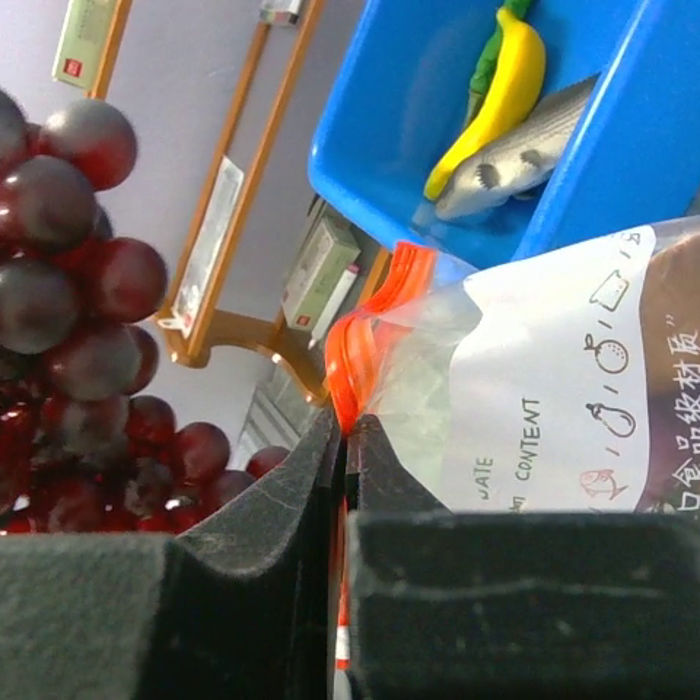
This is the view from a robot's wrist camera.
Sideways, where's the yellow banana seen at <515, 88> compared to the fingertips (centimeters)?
11.2 centimeters right

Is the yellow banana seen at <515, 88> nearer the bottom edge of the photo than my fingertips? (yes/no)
no

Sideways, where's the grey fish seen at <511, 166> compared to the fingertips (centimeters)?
10.1 centimeters right

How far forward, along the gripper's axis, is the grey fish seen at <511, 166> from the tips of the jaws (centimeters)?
30.2 centimeters

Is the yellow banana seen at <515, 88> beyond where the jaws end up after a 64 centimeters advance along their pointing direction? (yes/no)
no

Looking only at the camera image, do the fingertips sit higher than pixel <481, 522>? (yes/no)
yes

